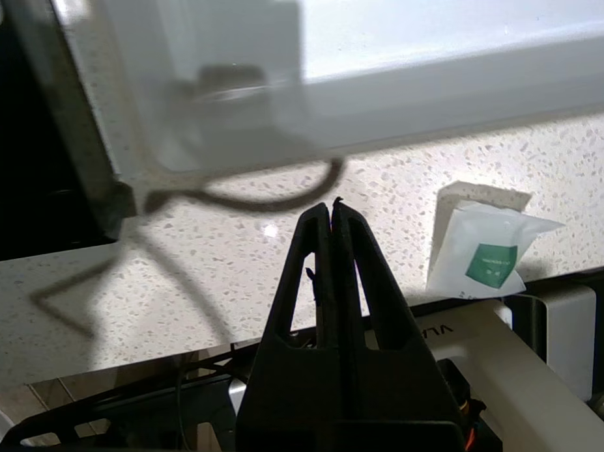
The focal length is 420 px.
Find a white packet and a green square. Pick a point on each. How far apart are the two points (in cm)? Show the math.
White packet: at (490, 233), depth: about 25.7 cm
Green square: at (493, 261), depth: about 25.5 cm
Gap in the image plane: about 1.7 cm
Depth gap = 25.7 - 25.5 = 0.2 cm
Straight-line distance = sqrt(gap in the image plane^2 + depth gap^2) = sqrt(1.7^2 + 0.2^2) = 1.7 cm
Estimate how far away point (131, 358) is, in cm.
29.1
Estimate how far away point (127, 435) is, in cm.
40.1
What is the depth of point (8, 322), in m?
0.257
